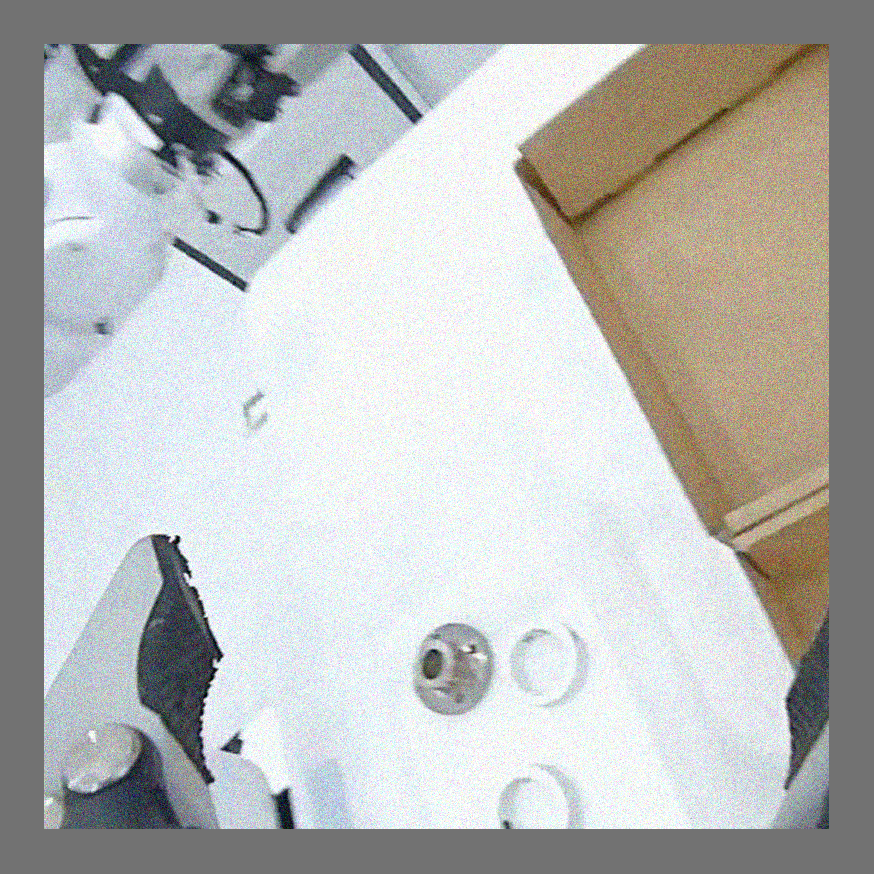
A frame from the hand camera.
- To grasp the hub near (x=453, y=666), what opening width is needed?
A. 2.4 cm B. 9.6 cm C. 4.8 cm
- C
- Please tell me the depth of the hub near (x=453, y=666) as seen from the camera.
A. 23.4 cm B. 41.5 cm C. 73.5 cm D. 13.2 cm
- B
